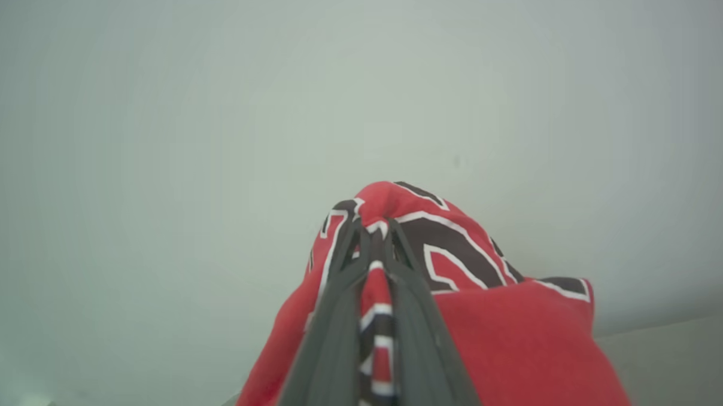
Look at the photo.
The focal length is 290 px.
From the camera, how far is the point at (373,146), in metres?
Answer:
about 0.441 metres
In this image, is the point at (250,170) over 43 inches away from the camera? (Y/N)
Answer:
N
